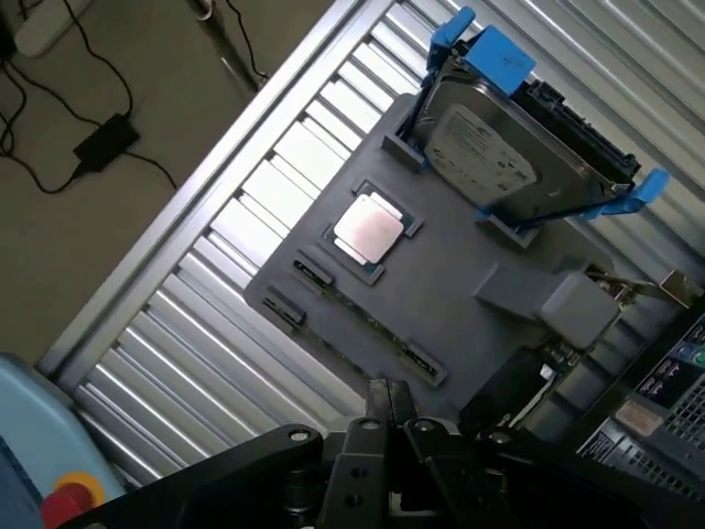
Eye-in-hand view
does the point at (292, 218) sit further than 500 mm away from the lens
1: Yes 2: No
2
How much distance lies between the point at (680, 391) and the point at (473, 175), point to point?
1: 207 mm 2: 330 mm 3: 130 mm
1
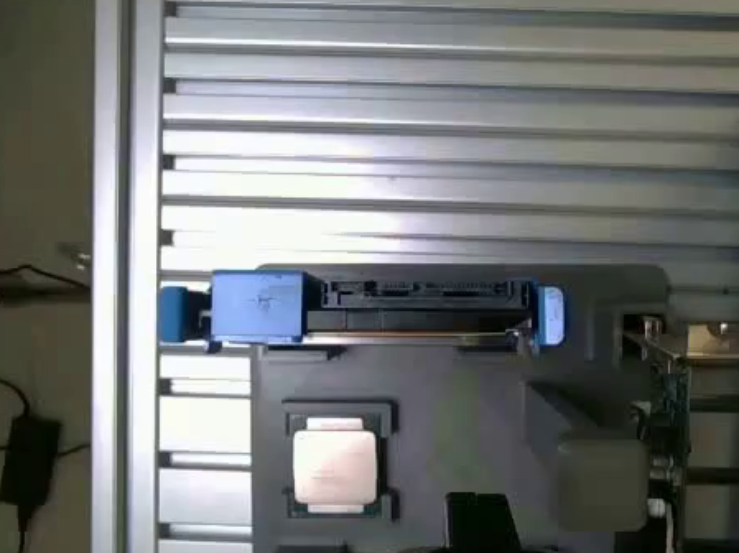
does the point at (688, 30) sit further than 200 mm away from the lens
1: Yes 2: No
1
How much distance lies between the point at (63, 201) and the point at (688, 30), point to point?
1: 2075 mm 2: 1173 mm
2
